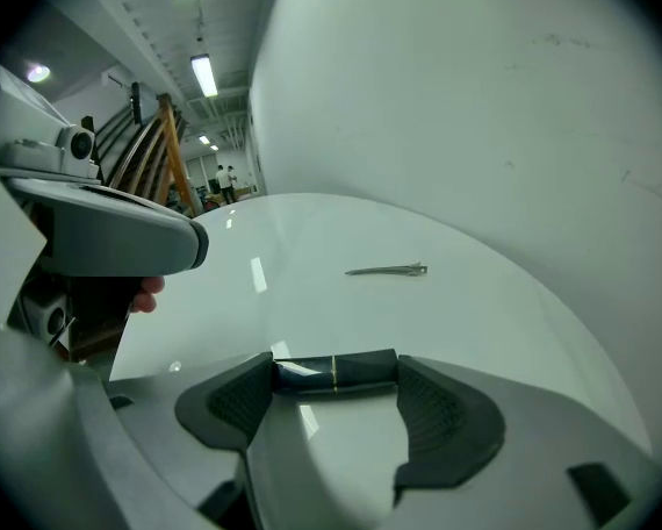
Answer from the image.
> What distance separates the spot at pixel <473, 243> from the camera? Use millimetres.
235 millimetres
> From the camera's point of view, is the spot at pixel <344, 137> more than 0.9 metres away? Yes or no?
no
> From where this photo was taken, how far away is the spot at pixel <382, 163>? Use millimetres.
399 millimetres
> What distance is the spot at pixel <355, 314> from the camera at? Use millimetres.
160 millimetres
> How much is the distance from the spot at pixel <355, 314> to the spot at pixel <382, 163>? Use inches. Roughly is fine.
16 inches
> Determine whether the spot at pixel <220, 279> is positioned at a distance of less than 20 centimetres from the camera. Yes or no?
no
